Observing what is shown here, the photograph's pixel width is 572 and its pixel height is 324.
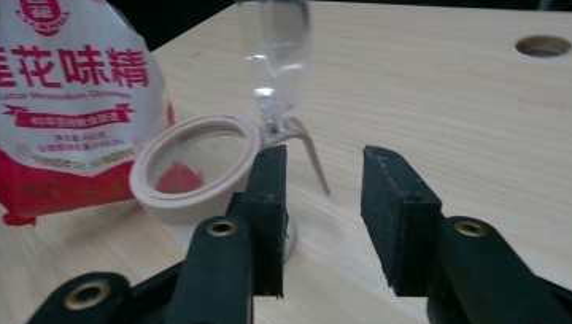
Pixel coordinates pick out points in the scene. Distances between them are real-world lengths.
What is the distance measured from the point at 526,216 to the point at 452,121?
108 millimetres

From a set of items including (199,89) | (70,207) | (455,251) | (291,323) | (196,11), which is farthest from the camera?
(196,11)

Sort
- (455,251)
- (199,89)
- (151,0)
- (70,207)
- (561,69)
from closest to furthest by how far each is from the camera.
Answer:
(455,251) < (70,207) < (561,69) < (199,89) < (151,0)

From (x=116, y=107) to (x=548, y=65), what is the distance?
1.270 ft

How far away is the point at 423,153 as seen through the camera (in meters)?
0.282

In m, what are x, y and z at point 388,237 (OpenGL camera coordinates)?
(0.024, -0.018, -0.081)

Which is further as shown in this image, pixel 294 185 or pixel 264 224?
pixel 294 185

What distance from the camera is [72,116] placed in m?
0.235

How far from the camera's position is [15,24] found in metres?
0.207

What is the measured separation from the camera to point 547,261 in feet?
0.654

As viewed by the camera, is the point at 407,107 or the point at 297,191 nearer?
the point at 297,191

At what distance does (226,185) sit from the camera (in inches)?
6.89

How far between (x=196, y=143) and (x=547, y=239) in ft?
0.755

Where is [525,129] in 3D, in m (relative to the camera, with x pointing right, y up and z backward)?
(0.196, 0.027, -0.275)

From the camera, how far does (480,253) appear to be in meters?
0.060

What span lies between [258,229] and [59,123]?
22.2 centimetres

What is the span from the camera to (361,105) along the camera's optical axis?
13.75 inches

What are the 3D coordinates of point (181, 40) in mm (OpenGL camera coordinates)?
(-182, 213, -602)

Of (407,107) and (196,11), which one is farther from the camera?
(196,11)

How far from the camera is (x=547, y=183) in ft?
0.772

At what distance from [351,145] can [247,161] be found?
0.491 feet

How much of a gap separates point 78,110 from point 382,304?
0.763 feet

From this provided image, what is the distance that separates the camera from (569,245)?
20.3 cm
